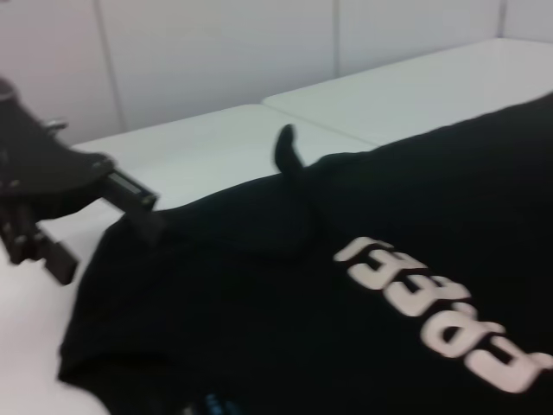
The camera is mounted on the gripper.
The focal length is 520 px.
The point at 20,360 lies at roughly 0.363m from the camera.
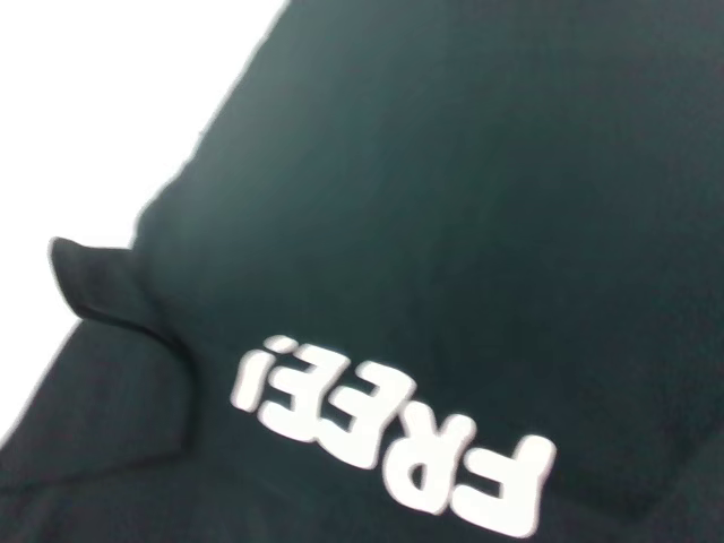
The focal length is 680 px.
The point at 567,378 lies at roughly 0.312m from the camera.
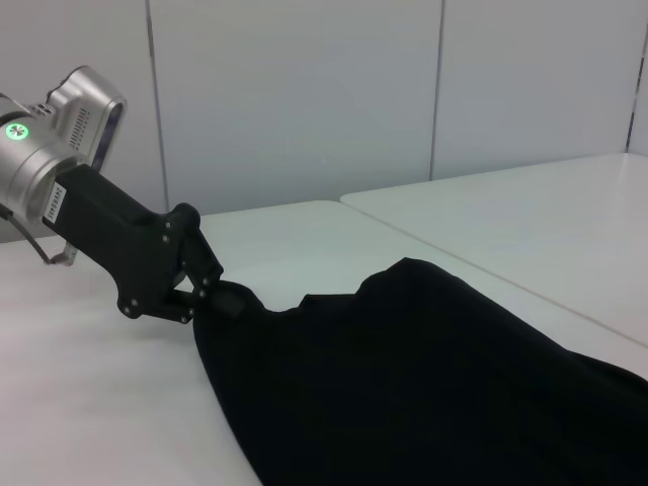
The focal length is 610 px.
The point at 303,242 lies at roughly 0.666m from the camera.
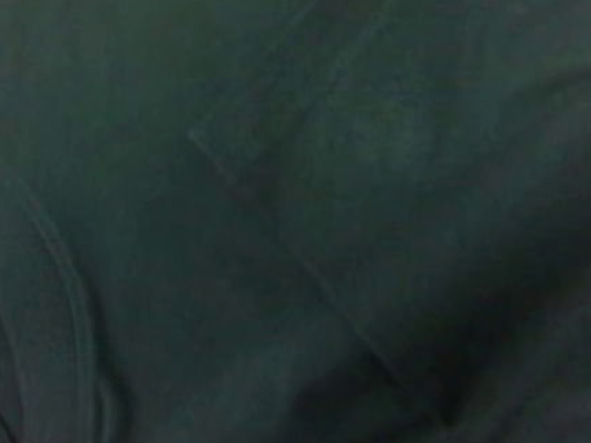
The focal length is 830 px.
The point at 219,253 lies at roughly 0.242m from the camera.
